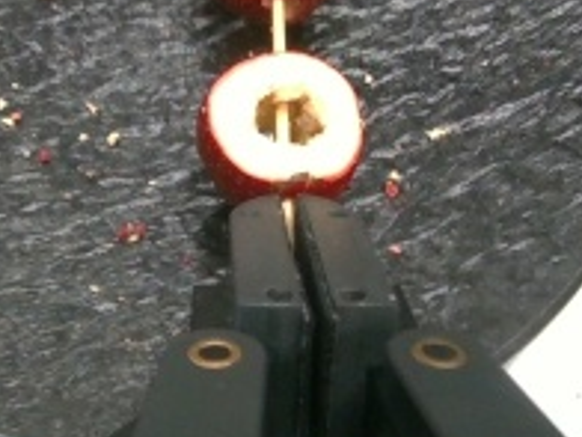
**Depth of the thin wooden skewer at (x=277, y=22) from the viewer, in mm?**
About 134 millimeters.

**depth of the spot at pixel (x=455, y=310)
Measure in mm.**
Estimated at 118 millimeters.

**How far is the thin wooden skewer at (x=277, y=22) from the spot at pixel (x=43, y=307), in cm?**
7.4 centimeters or so.

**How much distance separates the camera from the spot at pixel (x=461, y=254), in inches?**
The depth is 4.9 inches.

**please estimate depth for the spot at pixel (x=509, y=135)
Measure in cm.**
Close to 14.1 centimeters.

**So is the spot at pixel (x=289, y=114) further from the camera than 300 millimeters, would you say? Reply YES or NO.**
NO

